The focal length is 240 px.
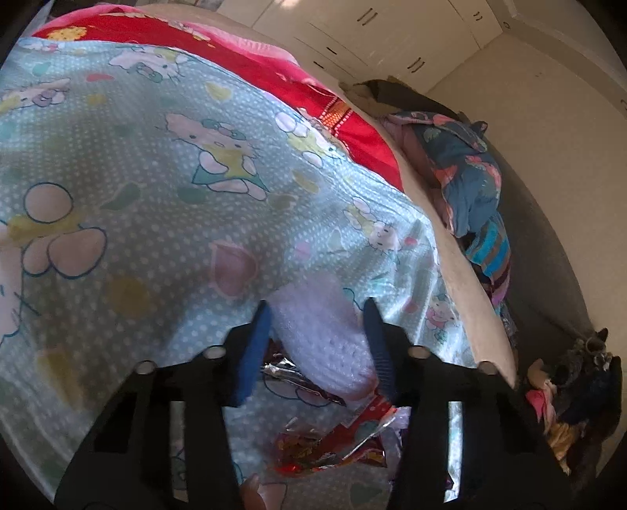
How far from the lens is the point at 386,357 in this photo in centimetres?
8.1

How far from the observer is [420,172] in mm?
1077

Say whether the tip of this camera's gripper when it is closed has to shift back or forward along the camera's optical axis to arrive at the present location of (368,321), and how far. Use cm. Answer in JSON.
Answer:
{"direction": "back", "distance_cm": 1.9}

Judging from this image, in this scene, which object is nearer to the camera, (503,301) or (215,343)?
(215,343)

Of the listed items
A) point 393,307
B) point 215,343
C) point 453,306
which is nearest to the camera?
point 215,343

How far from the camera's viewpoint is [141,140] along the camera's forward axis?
0.129m

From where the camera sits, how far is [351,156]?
1.295 feet

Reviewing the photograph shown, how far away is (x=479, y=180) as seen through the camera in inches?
28.89

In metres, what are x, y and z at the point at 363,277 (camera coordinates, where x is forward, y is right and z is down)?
(0.233, 0.049, 0.027)

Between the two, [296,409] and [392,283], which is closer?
[296,409]

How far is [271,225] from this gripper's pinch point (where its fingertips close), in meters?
0.072

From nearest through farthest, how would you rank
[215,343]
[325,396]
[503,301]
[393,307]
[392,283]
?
[215,343] < [325,396] < [393,307] < [392,283] < [503,301]

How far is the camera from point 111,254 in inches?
3.15

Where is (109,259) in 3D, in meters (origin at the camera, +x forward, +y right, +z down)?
(0.078, -0.090, 0.004)

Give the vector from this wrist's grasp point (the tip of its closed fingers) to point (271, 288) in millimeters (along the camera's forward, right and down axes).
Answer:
(25, -27, -9)

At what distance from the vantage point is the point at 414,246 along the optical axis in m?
0.375

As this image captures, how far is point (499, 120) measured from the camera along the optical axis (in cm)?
151.3

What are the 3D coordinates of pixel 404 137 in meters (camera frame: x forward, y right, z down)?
(1.199, 0.519, -0.637)

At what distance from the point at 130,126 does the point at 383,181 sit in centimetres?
36.9

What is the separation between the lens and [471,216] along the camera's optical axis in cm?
82.9

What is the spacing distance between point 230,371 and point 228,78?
12.12 inches

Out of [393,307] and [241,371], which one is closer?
[241,371]

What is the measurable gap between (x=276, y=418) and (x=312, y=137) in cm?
30.9

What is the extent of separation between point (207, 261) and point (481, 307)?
2.860 ft

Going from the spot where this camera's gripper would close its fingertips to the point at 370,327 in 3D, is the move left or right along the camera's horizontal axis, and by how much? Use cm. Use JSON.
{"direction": "right", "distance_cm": 2.7}

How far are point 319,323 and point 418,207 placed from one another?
0.398 m

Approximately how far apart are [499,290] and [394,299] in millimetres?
969
